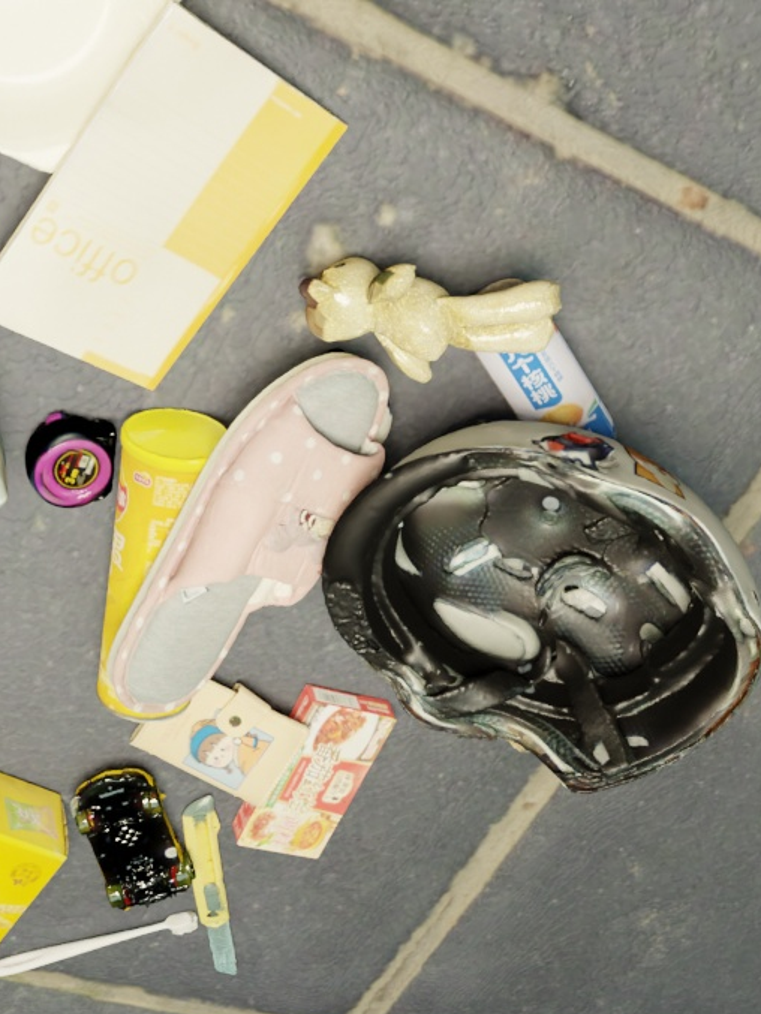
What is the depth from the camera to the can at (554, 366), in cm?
91.0
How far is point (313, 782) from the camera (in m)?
1.075
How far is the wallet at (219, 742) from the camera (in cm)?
103.6
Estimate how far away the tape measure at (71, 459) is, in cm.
88.5
